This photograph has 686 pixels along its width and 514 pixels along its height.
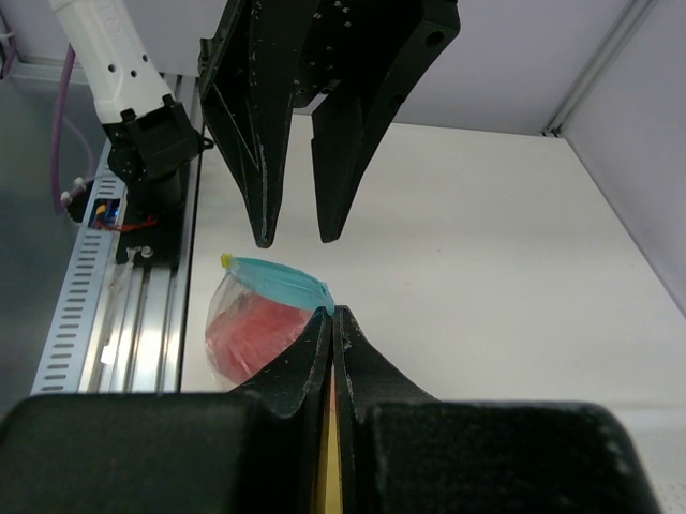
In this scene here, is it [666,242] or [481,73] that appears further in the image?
[481,73]

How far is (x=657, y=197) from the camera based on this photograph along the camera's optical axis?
68.8cm

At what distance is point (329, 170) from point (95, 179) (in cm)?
46.4

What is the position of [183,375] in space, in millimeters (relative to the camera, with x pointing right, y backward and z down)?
(-162, -425, 117)

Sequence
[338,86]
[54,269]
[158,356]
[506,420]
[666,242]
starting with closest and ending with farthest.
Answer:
[506,420] → [338,86] → [158,356] → [54,269] → [666,242]

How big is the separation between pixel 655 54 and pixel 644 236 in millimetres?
305

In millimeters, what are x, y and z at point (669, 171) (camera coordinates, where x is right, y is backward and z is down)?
(528, -671, -143)

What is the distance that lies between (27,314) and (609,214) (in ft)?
2.844

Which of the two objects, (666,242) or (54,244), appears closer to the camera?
(54,244)

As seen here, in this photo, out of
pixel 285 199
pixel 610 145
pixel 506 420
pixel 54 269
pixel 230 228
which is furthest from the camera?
pixel 610 145

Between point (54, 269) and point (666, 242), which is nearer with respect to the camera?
point (54, 269)

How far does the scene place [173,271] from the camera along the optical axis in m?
0.497

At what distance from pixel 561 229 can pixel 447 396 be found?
15.08 inches

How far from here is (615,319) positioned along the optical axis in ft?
1.940

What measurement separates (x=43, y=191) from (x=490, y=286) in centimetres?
59.8

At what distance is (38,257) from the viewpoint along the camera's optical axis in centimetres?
46.9

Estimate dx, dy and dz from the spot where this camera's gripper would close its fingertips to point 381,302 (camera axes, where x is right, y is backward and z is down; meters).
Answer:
(0.052, -0.379, 0.032)

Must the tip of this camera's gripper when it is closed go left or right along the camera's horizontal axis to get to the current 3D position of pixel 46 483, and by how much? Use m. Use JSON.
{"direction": "left", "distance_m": 0.018}

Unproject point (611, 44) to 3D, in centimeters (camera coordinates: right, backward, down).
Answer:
(49.4, -76.4, -39.8)

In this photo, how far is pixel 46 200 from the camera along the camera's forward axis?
51.6 centimetres

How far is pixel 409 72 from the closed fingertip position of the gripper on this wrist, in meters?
0.111

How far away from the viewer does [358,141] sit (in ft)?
0.649

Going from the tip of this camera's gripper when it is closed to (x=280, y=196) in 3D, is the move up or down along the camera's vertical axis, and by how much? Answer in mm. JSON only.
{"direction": "up", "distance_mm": 50}

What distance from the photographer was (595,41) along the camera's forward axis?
2.532ft

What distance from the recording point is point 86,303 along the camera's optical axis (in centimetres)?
44.7

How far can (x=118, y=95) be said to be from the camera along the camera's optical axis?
397mm

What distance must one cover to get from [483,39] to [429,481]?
85.7 cm
